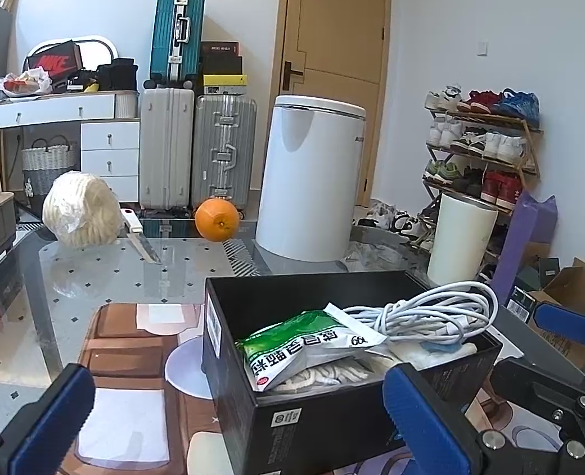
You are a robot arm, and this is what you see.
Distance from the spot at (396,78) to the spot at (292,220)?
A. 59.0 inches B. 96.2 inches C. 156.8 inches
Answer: B.
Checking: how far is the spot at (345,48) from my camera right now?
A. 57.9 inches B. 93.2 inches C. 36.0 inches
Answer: B.
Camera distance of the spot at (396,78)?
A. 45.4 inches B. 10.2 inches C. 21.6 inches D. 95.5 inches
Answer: D.
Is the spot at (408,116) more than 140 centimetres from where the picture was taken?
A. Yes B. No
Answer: A.
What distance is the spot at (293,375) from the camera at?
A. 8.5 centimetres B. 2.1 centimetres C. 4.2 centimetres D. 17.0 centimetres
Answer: D.
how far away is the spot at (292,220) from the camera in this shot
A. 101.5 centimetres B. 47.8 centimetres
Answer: B.
